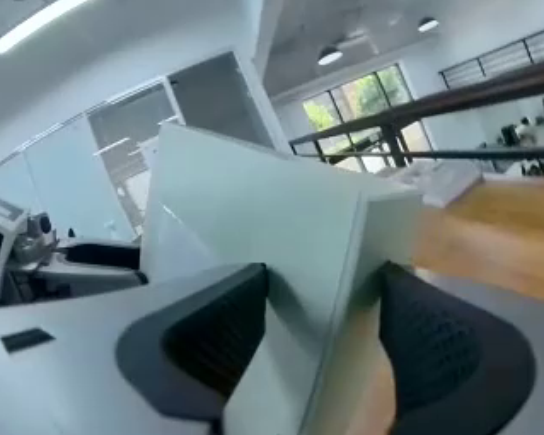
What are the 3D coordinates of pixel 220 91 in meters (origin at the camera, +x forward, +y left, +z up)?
(4.240, 0.986, 2.186)

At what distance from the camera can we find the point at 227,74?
163.13 inches

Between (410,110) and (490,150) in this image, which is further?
(410,110)

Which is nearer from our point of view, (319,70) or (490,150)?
(490,150)

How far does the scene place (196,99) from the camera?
425.3cm

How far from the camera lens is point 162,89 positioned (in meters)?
2.651

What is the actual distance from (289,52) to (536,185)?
572.6 cm

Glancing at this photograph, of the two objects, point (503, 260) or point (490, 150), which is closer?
point (503, 260)

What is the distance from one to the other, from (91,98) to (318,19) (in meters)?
4.603

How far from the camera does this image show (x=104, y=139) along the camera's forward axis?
2.706 m

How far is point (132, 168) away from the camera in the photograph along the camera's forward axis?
9.249 ft

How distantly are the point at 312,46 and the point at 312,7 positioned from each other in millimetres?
1068

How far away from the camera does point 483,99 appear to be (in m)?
0.527

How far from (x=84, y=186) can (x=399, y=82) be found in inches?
288.68

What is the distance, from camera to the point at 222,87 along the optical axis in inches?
166.14

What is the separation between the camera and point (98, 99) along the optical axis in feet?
8.422

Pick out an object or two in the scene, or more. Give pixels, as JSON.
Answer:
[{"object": "slab", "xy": [263, 203]}]

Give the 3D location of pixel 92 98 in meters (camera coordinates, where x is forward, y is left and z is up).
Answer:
(2.557, 2.141, 1.221)
